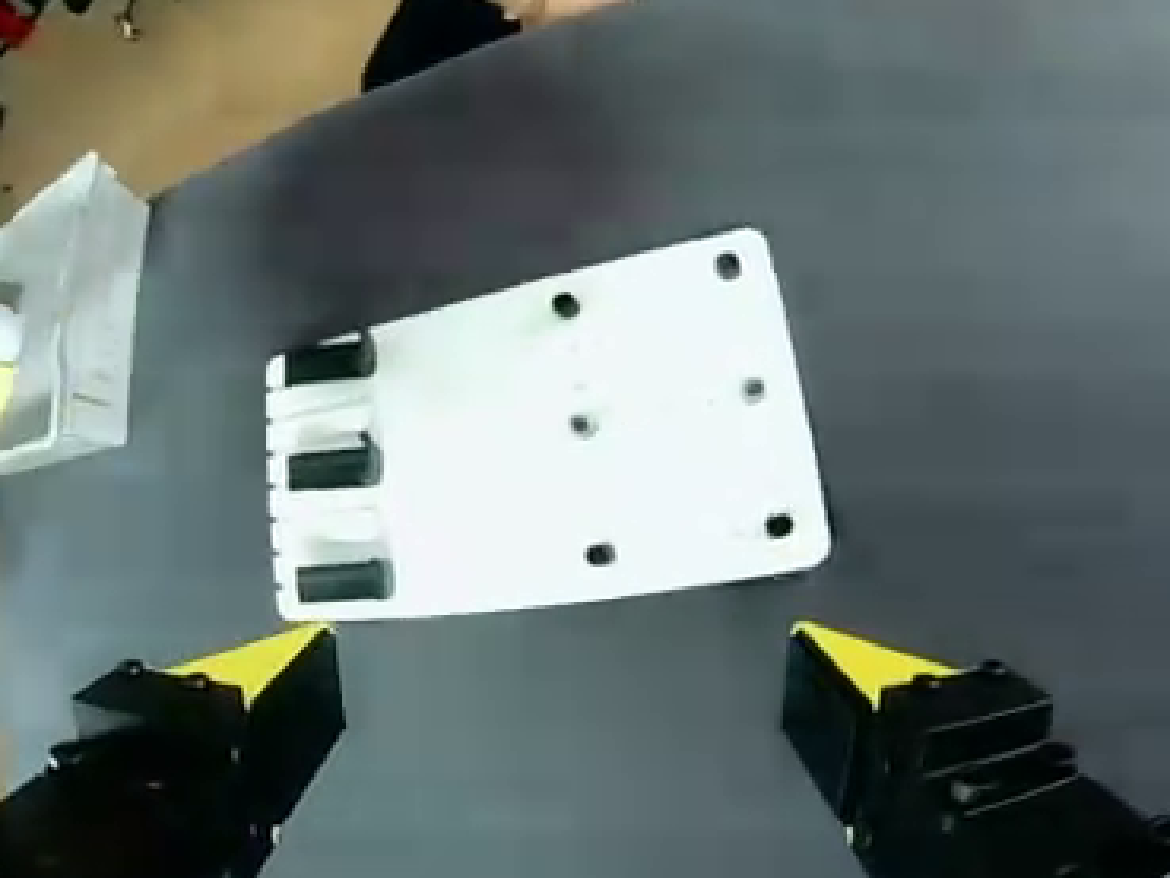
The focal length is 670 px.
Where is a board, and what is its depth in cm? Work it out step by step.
Position in the image: (559, 429)
Edges: (496, 292), (563, 605)
Size in the image = sqrt((563 - 496)^2 + (605 - 292)^2) = 320 px
Physical size ≈ 16.1 cm
Depth = focal length * physical size / size in the image = 670 * 16.1 / 320 = 33.7 cm
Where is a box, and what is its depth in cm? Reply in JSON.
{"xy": [77, 312], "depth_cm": 39.6}
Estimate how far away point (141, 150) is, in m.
1.797
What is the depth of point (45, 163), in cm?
209.6
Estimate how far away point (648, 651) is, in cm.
29.3
